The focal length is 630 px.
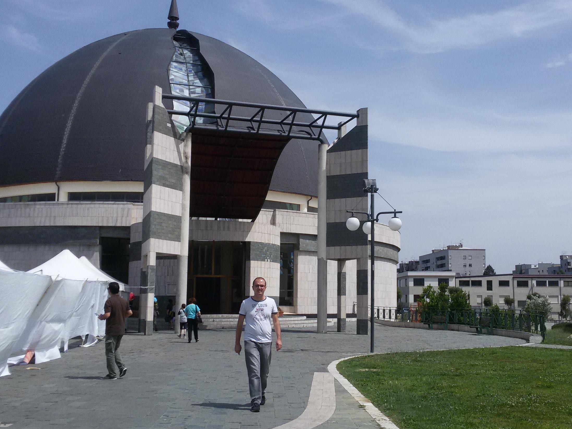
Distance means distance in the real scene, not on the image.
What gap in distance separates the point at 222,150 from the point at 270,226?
24.3 feet

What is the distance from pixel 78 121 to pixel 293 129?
1524cm

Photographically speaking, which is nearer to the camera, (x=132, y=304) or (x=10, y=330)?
(x=10, y=330)

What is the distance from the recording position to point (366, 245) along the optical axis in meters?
31.1

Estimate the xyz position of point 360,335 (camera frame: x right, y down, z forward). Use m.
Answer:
(3.47, 5.64, 29.00)

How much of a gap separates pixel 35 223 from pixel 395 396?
35.1 m

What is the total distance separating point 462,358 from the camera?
16915 millimetres

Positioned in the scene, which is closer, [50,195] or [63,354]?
[63,354]

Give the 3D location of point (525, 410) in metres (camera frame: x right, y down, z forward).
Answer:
(3.39, 2.78, 8.64)

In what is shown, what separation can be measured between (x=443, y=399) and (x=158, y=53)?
1759 inches

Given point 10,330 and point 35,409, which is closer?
point 35,409

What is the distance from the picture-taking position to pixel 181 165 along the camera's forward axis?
106 ft

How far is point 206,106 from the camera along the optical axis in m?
40.3

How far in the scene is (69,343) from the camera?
22260 mm

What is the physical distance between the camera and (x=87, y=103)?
1812 inches

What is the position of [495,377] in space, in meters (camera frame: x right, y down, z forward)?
(4.27, 3.33, 12.50)

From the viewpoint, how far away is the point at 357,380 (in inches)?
484

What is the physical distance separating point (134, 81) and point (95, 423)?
41665mm

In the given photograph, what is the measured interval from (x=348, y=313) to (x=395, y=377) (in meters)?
35.6

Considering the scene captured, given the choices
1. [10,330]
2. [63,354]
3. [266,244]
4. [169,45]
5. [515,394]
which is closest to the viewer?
[515,394]

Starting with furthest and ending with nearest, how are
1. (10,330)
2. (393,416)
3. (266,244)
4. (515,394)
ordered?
(266,244), (10,330), (515,394), (393,416)

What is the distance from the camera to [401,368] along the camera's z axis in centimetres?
1448

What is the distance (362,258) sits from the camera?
30.9 metres
